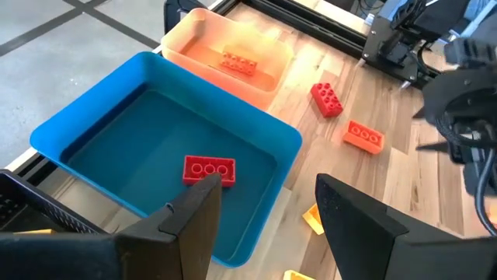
Query: Would the gripper still be short of the blue bin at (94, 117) after advancing 10 cm in the direction it points?
Result: yes
Query: For alignment with the blue bin, would you move the gripper left or right? Answer in a sentence.
Result: Pretty sure it's left.
